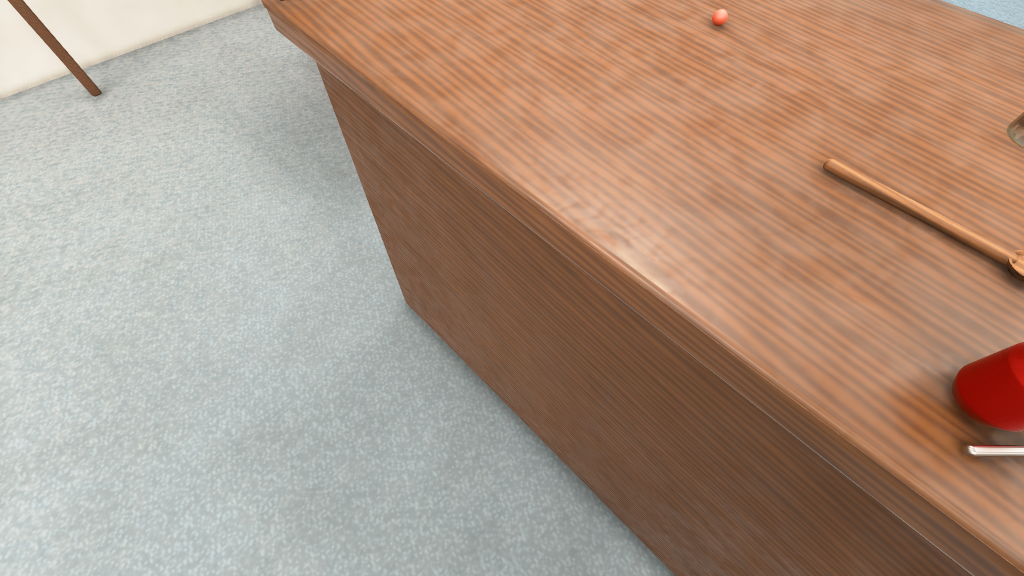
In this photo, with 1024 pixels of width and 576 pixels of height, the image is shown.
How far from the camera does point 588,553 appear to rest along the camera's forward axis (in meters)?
1.038

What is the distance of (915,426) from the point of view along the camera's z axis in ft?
1.057

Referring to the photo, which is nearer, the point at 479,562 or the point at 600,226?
the point at 600,226

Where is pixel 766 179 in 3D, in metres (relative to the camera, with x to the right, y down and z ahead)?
(0.266, -0.113, 0.455)

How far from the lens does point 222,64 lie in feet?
6.693

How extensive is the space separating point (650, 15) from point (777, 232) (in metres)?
0.401

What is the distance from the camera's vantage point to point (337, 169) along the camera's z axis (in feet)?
5.557

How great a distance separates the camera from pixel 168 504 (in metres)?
1.074

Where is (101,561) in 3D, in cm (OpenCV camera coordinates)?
(-95.2, 63.4, 100.9)

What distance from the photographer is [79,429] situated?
3.814 ft

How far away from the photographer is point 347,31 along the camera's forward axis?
58.7 cm

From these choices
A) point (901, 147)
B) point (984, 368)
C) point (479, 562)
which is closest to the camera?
point (984, 368)

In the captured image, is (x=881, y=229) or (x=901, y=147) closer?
(x=881, y=229)

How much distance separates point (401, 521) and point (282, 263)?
91.0 cm

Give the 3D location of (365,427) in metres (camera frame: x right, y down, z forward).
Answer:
(-0.398, 0.379, 1.181)

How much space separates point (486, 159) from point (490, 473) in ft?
2.975

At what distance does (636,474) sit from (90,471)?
1345 mm

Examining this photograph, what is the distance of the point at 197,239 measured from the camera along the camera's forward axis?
1502mm

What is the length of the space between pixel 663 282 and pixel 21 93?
285.6cm

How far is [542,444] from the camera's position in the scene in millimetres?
1167

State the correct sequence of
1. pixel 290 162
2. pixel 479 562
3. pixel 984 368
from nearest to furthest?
1. pixel 984 368
2. pixel 479 562
3. pixel 290 162

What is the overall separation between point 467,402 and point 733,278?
95.4 centimetres

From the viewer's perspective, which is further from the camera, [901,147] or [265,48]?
[265,48]
